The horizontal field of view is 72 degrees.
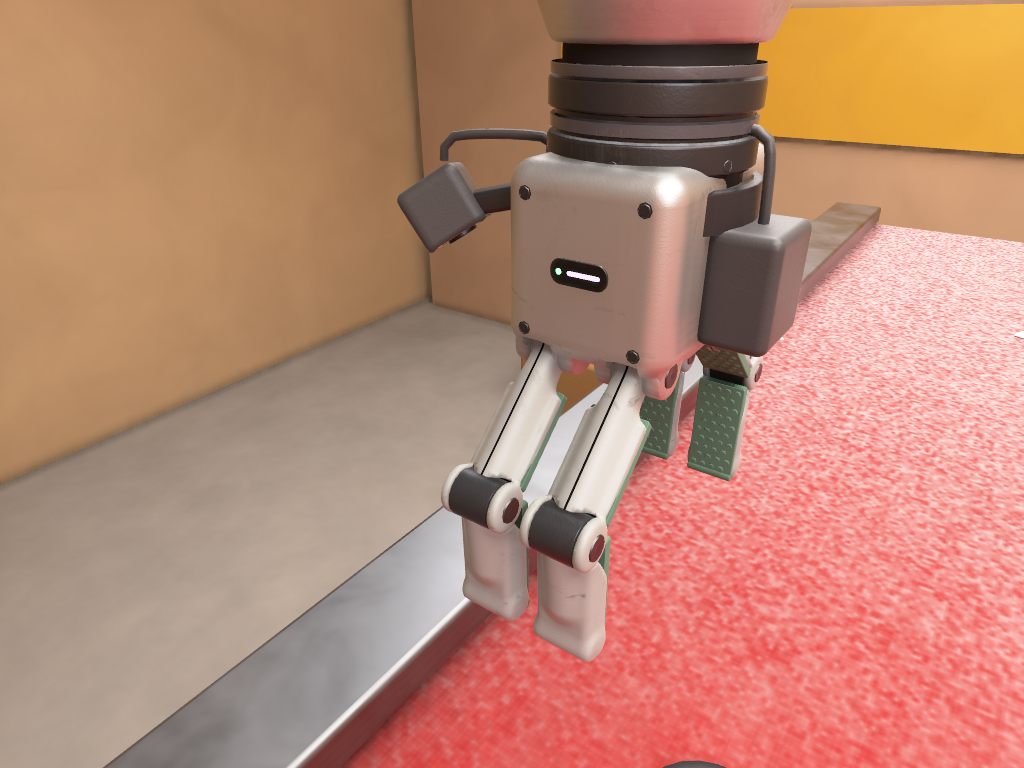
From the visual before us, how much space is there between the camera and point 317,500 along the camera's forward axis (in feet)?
6.06

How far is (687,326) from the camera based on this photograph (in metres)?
0.21

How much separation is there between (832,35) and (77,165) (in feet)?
6.59

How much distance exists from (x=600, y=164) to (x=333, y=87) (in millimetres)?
2572

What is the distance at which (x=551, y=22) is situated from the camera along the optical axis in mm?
196

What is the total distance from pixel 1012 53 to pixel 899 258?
93.8 cm

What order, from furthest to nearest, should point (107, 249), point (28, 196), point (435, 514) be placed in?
point (107, 249)
point (28, 196)
point (435, 514)

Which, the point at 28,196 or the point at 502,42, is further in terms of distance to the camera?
the point at 502,42

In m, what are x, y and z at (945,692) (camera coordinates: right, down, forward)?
(0.248, 0.177, 0.407)

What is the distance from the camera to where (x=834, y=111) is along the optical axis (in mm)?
1899

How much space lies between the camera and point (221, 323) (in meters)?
2.36

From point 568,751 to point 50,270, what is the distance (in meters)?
2.04

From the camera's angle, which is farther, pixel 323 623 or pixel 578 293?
pixel 323 623

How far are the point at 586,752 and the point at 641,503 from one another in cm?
22.6

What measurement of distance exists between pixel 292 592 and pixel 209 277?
1190mm

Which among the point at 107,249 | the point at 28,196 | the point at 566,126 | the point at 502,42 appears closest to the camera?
the point at 566,126

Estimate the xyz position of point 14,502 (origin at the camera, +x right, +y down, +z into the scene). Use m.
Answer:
(-1.303, 0.310, 1.860)

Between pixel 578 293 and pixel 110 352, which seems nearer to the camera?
pixel 578 293

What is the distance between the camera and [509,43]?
2.40 meters

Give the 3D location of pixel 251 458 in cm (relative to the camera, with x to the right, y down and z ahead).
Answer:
(-74.5, 21.3, 203.1)

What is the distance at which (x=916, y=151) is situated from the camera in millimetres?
1837

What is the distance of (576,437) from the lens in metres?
0.22

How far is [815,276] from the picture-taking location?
3.265 feet
